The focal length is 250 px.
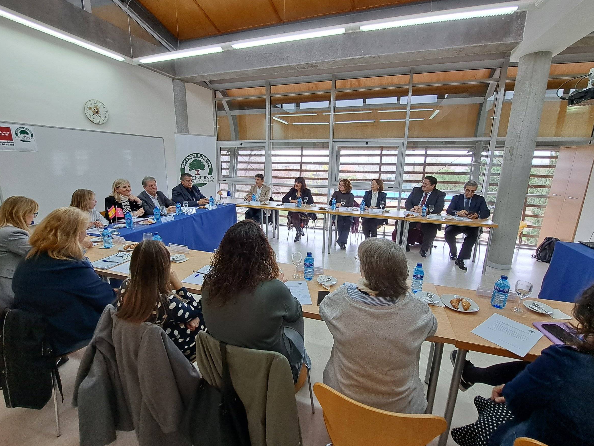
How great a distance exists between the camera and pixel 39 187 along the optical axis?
377cm

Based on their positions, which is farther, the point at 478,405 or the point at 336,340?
the point at 478,405

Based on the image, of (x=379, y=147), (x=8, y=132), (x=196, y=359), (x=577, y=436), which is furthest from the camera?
(x=379, y=147)

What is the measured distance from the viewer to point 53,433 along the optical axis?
1519mm

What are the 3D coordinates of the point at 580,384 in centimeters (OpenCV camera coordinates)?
(81, 46, 70)

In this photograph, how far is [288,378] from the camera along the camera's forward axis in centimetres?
99

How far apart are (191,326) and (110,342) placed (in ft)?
1.14

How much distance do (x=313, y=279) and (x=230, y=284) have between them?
2.77 ft

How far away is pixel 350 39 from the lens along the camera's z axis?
4044 mm

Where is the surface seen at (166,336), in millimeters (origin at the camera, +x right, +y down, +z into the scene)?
(-542, 476, 1095)

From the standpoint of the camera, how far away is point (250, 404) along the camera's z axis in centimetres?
110

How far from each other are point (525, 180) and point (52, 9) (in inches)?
276

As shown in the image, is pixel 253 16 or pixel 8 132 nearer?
pixel 8 132

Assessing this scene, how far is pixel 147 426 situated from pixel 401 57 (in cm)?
512

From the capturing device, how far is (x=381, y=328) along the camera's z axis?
0.95 metres

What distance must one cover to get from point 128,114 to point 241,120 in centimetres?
242

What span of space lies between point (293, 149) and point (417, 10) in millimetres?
3334

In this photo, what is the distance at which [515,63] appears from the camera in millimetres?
4318

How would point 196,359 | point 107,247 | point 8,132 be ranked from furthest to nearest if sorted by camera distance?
point 8,132, point 107,247, point 196,359

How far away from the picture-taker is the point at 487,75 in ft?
15.2

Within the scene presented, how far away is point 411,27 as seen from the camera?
376 cm

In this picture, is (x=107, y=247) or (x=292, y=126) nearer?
(x=107, y=247)

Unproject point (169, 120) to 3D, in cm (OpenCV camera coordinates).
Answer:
(-272, -221, 557)
